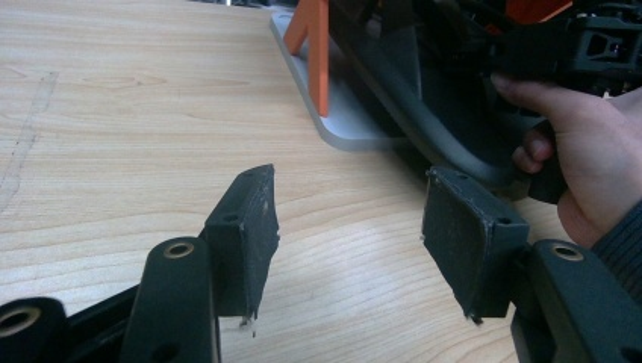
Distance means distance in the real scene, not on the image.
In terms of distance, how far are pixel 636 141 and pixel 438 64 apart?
6.49 inches

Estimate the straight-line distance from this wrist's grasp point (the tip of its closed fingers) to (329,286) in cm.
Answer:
8.9

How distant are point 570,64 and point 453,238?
0.163 meters

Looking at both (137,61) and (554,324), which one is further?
(137,61)

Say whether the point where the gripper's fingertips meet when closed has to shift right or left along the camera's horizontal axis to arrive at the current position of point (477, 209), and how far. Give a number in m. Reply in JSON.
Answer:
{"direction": "right", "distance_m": 0.028}

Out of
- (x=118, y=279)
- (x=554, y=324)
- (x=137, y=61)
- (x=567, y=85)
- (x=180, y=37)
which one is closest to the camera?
(x=554, y=324)

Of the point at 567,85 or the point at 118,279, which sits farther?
the point at 567,85

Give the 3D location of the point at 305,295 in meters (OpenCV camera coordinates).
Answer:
(-0.009, 0.062, 0.179)

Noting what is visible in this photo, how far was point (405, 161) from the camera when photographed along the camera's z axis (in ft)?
0.928

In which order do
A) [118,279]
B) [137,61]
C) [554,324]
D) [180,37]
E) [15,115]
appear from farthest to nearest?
[180,37] → [137,61] → [15,115] → [118,279] → [554,324]

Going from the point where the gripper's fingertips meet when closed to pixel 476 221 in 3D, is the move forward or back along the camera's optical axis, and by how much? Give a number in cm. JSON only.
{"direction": "back", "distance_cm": 3.6}

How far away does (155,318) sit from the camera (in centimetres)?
5.3

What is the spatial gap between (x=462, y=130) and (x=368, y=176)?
8.5 centimetres

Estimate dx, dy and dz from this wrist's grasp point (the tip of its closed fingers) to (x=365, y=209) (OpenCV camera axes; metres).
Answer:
(0.022, 0.012, 0.120)

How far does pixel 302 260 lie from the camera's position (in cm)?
19.4

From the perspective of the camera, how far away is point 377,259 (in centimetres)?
20.6

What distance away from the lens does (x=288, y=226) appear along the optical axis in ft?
0.686

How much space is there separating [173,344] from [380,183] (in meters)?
0.219

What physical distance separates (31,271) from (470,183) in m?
0.199

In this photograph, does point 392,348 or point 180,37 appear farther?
point 180,37

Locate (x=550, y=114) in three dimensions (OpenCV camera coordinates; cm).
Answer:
(14.2, -4.2, 20.2)

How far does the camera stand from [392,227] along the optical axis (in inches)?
8.95

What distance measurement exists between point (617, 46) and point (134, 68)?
0.348 metres

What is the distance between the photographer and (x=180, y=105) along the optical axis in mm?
270

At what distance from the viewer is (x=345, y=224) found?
22.0 cm

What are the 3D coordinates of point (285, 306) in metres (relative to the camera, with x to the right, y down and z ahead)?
(-0.019, 0.066, 0.173)

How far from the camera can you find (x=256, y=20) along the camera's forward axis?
0.420 m
